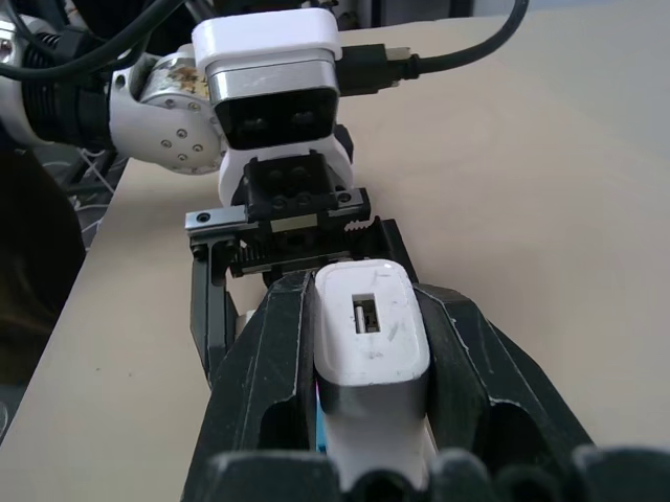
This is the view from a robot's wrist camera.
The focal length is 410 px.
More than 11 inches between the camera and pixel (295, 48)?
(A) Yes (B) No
B
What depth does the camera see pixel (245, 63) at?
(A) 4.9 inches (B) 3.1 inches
A
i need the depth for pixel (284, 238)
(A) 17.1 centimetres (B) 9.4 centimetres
A
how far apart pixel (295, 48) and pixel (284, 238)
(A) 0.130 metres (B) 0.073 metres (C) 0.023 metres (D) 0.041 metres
B
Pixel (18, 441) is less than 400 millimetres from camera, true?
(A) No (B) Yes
B
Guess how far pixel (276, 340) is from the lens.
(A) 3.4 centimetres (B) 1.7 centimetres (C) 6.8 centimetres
C
